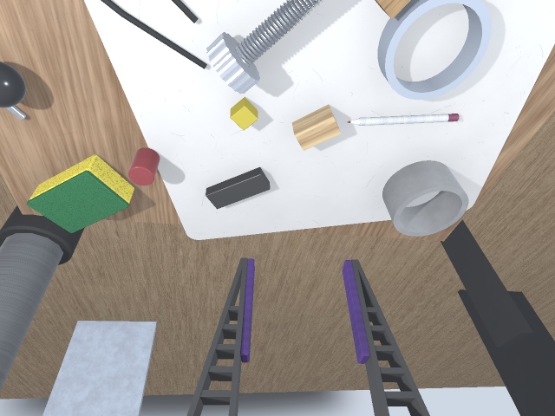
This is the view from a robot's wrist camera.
sensor-to-cube at [244, 113] distance (mm): 325
depth at the block at [316, 127] (mm): 337
range to the point at [16, 150] (mm): 362
the pen at [406, 120] distance to camera (mm): 357
depth at the point at [526, 174] (mm): 1734
Distance (the cube at [244, 113], the block at [316, 127]) (mm): 75
the cylinder at [144, 166] camera distance (mm): 346
